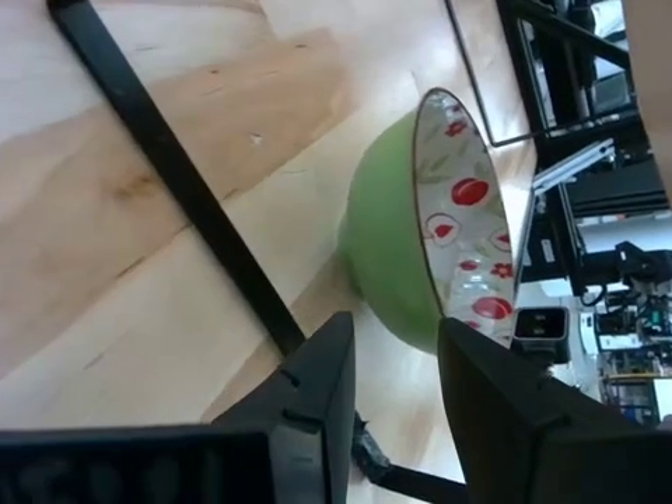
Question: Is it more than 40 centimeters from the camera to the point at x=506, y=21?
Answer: yes

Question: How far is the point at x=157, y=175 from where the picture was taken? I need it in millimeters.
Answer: 135 millimeters

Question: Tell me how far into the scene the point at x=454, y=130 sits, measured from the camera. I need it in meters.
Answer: 0.220 meters

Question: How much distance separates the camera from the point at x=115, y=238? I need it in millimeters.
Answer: 122 millimeters

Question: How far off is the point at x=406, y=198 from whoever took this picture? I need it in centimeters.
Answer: 15.4 centimeters

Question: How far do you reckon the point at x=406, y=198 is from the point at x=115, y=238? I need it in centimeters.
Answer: 8.9 centimeters

